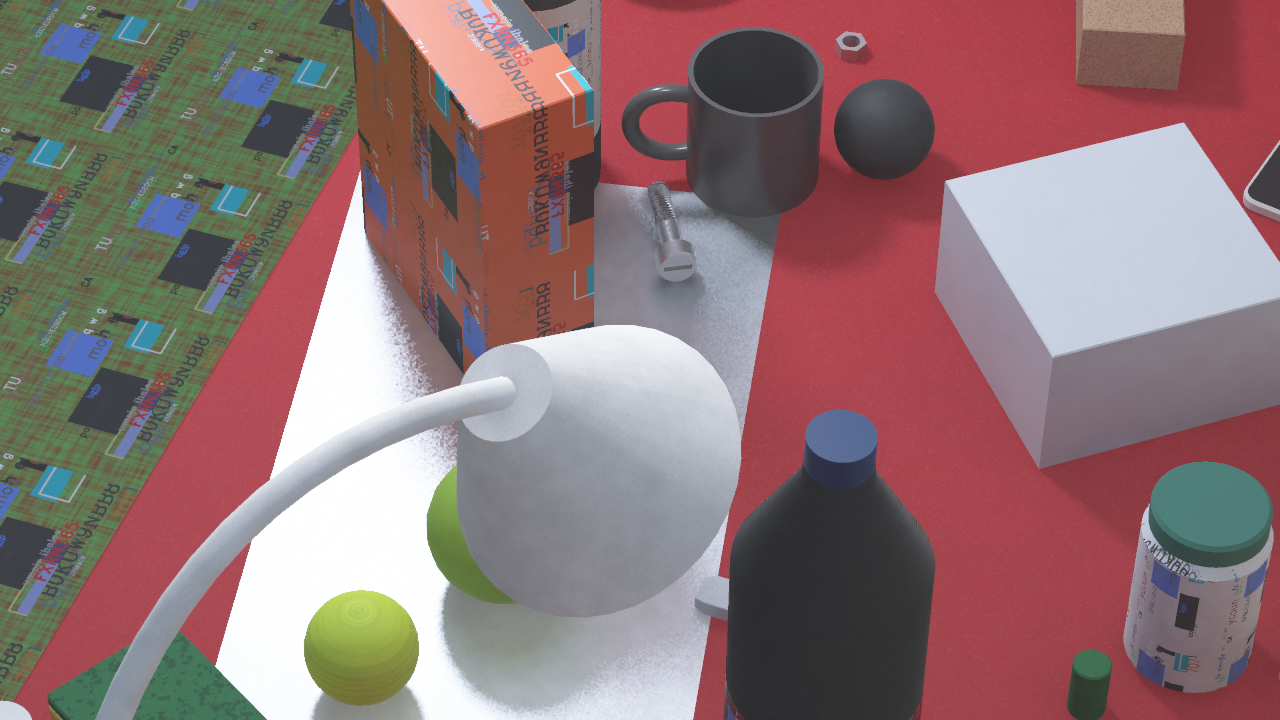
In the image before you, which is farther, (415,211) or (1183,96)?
(1183,96)

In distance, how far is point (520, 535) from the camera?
4.735ft

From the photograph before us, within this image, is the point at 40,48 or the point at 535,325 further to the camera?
the point at 40,48

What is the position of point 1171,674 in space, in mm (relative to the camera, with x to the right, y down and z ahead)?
(262, 155, 1811)

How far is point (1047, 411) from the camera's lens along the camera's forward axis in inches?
74.69

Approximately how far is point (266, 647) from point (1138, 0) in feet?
2.155

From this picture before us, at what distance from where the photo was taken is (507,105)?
1.824 m

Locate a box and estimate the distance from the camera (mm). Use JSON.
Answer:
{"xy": [1111, 293], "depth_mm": 1900}

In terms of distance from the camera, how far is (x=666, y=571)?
1453 mm

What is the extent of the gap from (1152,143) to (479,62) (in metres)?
0.382

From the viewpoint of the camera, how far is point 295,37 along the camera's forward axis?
3500mm

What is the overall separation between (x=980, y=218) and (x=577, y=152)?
228 mm

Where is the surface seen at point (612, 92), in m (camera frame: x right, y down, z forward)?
(-0.016, -0.155, 2.133)

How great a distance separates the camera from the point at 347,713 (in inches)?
71.32

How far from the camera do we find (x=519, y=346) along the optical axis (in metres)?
1.417

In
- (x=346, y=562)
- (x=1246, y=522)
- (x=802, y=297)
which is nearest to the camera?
(x=1246, y=522)

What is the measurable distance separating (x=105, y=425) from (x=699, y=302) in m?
1.238

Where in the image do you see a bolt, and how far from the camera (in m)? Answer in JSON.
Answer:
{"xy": [672, 247], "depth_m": 2.011}

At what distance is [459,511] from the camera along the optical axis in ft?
4.907
